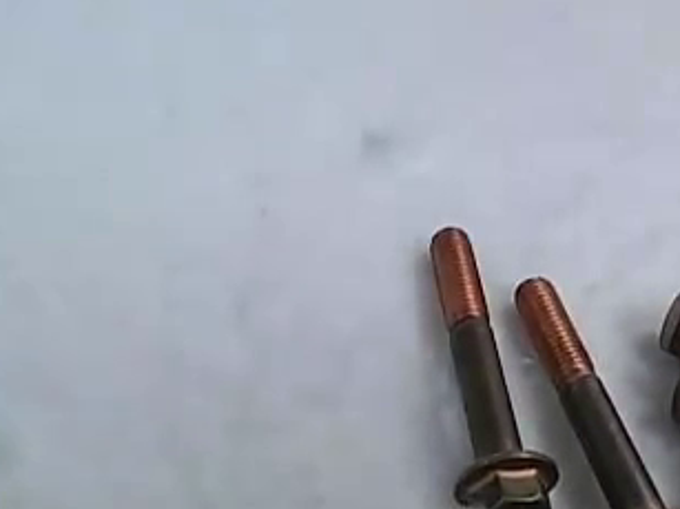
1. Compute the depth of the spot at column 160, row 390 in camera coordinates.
9.4 inches
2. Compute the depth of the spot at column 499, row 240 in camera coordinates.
10.6 inches
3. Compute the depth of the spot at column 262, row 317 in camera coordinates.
9.9 inches
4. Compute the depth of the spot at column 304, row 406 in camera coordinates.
9.3 inches
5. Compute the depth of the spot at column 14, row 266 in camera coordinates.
10.4 inches
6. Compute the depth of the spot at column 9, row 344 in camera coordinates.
9.8 inches
